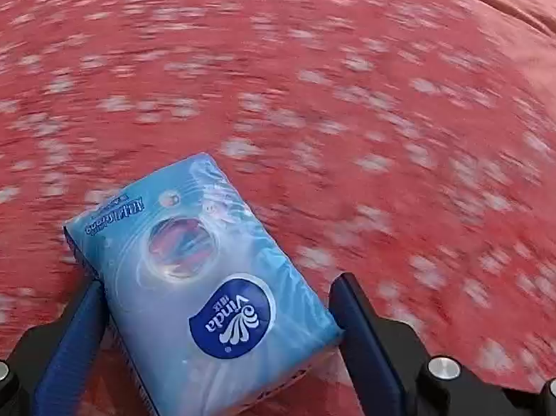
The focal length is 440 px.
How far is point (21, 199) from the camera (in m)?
0.154
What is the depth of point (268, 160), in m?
0.164
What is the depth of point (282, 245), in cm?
14.0
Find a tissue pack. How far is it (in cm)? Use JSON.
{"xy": [200, 287], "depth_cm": 9.7}
